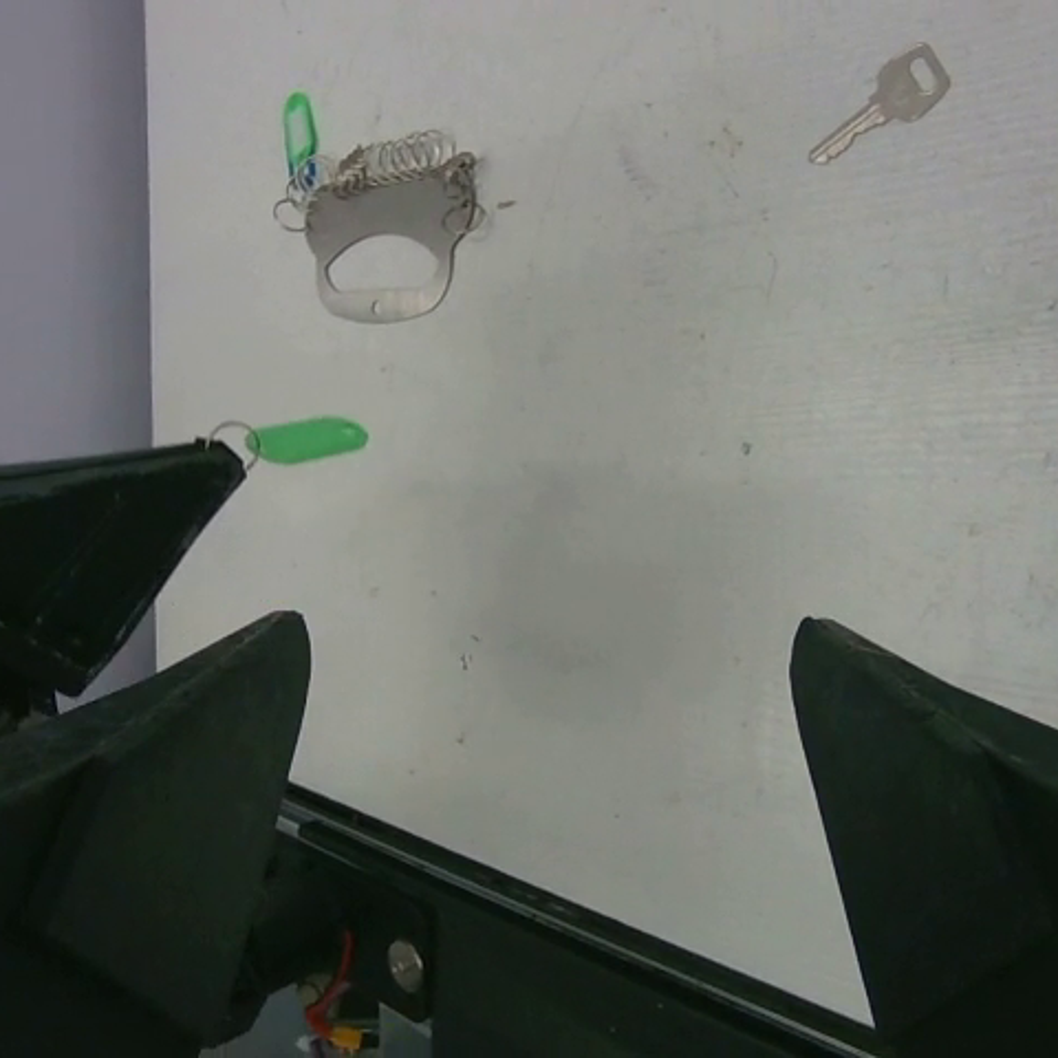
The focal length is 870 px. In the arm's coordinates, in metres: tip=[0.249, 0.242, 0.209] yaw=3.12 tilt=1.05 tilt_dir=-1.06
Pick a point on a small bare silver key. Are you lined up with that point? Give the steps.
Small bare silver key: at (902, 100)
Going straight down, the gripper lands at: (948, 570)
Error right in the picture ~ -0.017 m
Error up in the picture ~ 0.170 m
Picture right, in the arm's axes = (cos(yaw), sin(yaw)) = (cos(3.12), sin(3.12)) = (-1.000, 0.022)
Picture up, in the arm's axes = (-sin(yaw), cos(yaw)) = (-0.022, -1.000)
Move = error right * picture right + error up * picture up = -0.017 * (-1.000, 0.022) + 0.170 * (-0.022, -1.000) = (0.013, -0.170) m
Goal = tip + move = (0.249, 0.242) + (0.013, -0.170) = (0.262, 0.072) m
Length of the move = sqrt(0.013**2 + (-0.170)**2) = 0.170 m
Lined up (within 0.02 m)? 0.170 >= 0.02, so no
